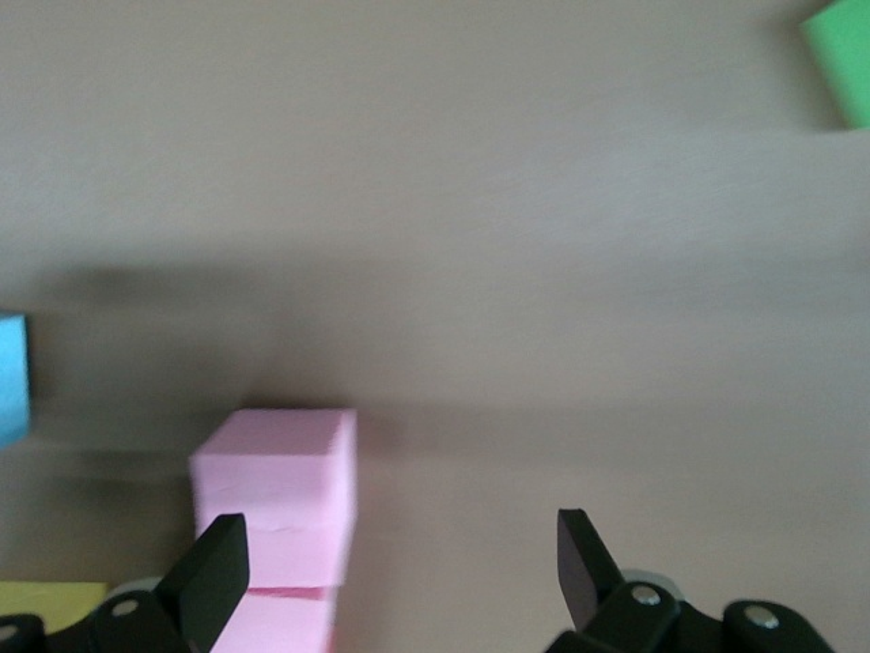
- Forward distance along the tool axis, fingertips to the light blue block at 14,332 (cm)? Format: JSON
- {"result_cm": 10.4}
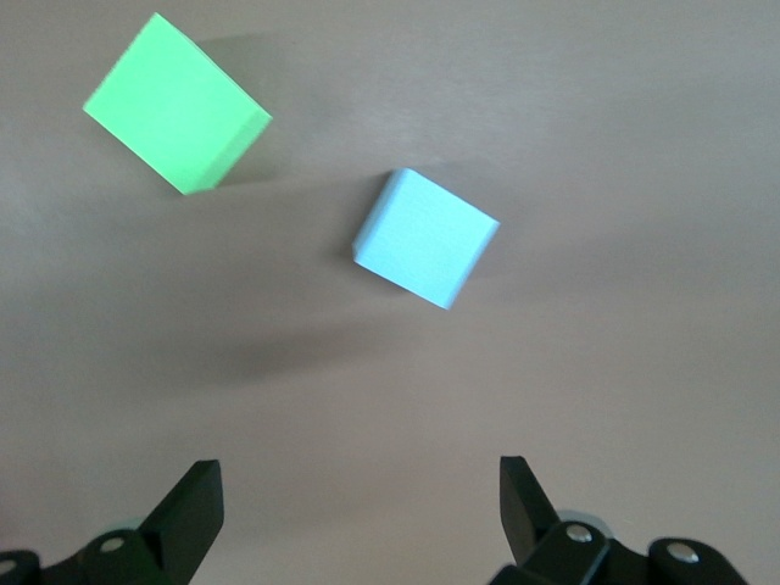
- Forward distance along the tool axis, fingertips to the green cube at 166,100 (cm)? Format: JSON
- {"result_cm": 8.5}
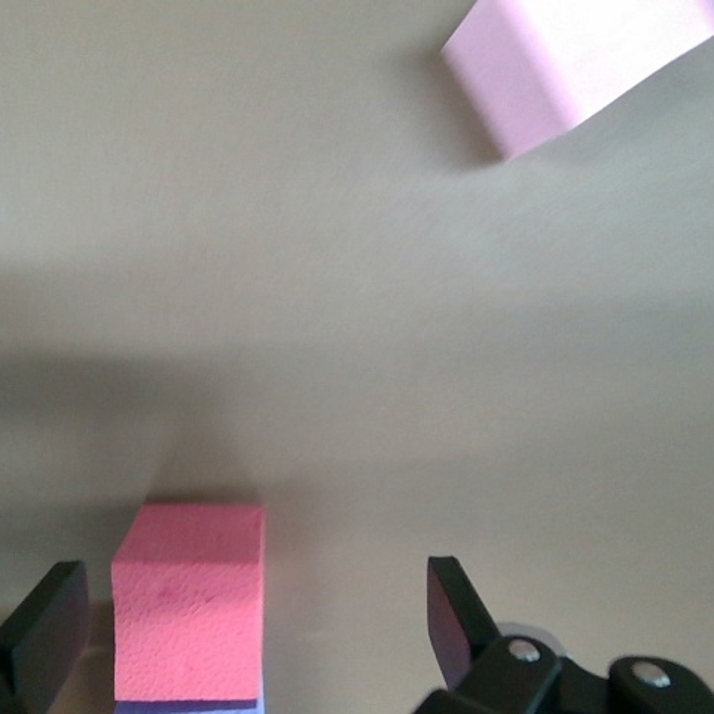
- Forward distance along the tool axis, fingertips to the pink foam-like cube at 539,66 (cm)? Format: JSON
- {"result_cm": 6.6}
